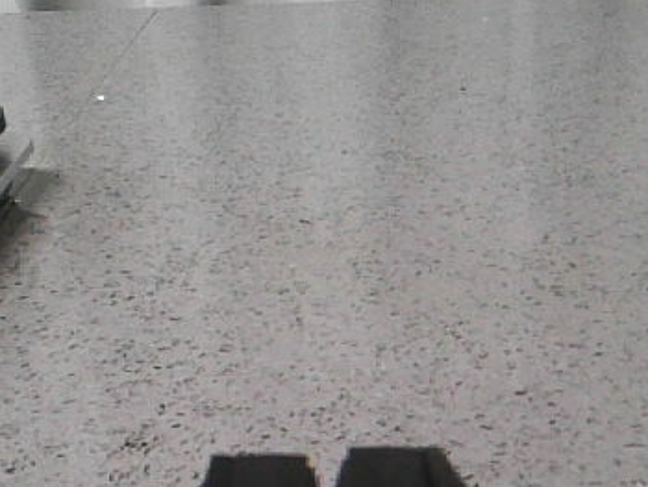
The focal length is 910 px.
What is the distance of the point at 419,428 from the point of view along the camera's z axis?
238 millimetres

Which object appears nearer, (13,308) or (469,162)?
(13,308)

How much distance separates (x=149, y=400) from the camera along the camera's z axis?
0.253 m

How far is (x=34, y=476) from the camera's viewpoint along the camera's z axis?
0.746 ft

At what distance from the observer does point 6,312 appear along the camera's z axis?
11.76 inches

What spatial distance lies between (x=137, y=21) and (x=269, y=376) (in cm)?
44.4

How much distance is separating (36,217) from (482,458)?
216mm

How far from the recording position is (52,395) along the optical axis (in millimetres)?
257

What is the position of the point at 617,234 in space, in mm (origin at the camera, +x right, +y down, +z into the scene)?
(105, -3, 330)

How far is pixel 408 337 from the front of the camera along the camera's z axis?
27.6 centimetres

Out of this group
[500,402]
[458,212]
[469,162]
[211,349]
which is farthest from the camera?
[469,162]

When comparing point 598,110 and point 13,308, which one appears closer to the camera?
point 13,308

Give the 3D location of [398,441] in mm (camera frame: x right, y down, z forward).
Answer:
(19, 51, 234)

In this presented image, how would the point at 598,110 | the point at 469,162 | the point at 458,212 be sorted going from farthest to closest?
the point at 598,110
the point at 469,162
the point at 458,212

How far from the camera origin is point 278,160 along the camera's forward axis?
406 millimetres

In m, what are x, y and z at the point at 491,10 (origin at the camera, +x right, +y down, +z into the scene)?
(0.112, -0.156, 0.623)

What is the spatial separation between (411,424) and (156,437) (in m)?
0.068

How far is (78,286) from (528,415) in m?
0.158

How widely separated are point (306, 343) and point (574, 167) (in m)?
0.166

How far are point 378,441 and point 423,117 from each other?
241 millimetres

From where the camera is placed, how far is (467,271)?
31.0 centimetres

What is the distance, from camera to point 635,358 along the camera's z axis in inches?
10.31

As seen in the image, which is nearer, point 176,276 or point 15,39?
point 176,276
